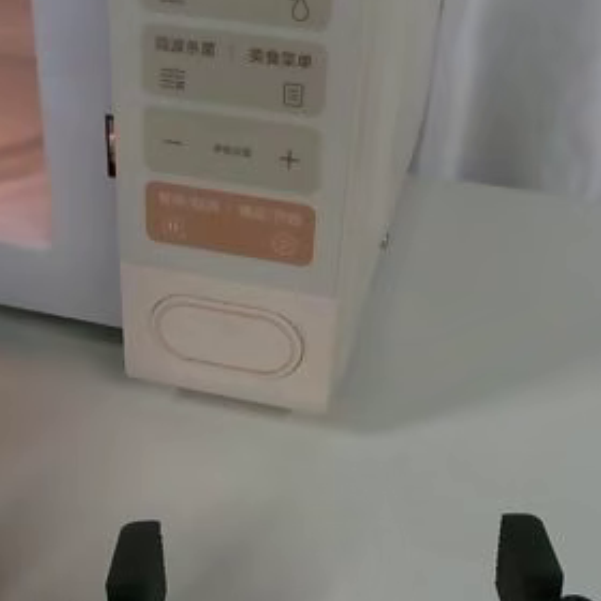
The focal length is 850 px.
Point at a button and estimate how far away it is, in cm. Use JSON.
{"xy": [237, 338], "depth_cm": 30.6}
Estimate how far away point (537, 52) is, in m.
0.569
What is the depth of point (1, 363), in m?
0.351
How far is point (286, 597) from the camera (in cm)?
26.3
